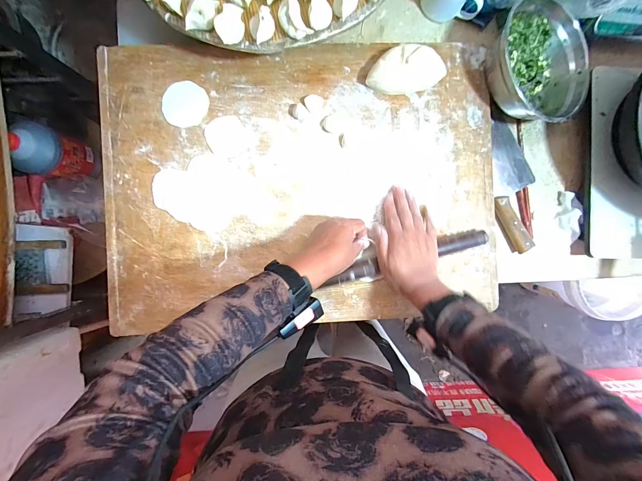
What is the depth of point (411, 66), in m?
0.476
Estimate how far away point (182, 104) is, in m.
0.500
